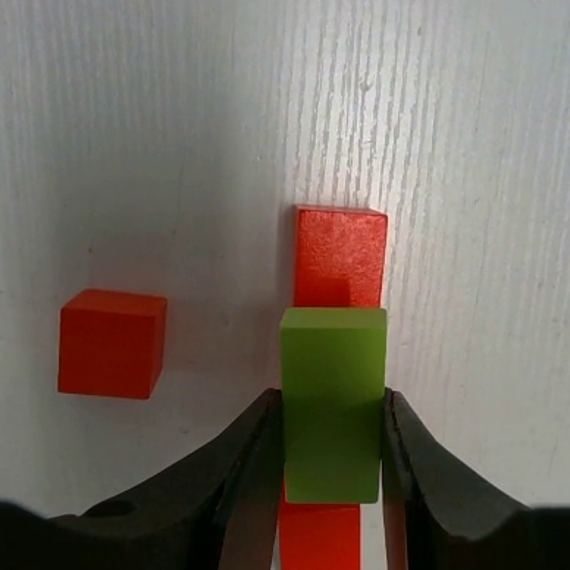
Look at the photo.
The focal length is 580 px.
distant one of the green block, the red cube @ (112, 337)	the red cube
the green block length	50 millimeters
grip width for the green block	23 millimeters
